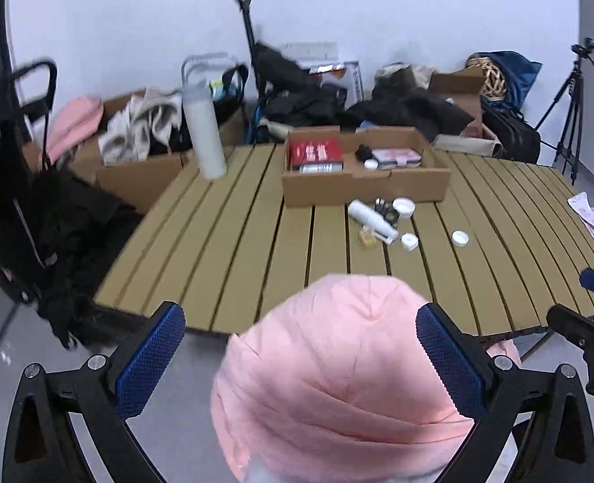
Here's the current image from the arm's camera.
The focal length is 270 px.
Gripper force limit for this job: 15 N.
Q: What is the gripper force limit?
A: 15 N
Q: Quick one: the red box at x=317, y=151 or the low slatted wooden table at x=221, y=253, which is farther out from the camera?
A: red box
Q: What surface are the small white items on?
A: A slatted wooden table.
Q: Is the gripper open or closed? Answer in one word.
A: Open
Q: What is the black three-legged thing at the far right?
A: It is a tripod.
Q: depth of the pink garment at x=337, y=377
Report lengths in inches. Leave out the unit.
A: 8.9
